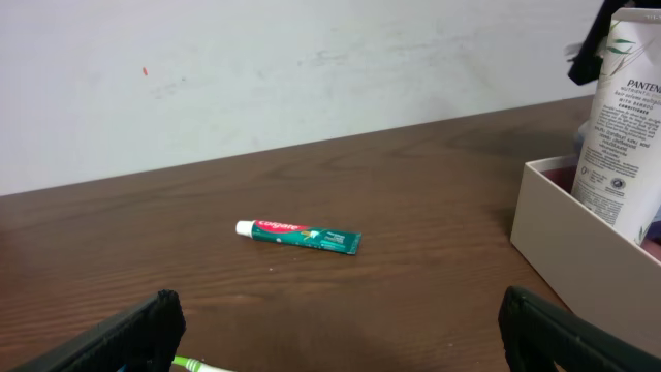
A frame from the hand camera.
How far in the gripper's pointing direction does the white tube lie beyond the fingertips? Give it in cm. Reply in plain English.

12.8 cm in the pointing direction.

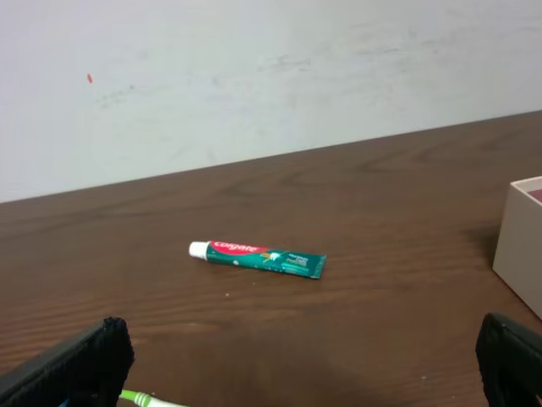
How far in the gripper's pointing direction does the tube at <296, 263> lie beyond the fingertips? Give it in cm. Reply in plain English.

23.0 cm in the pointing direction.

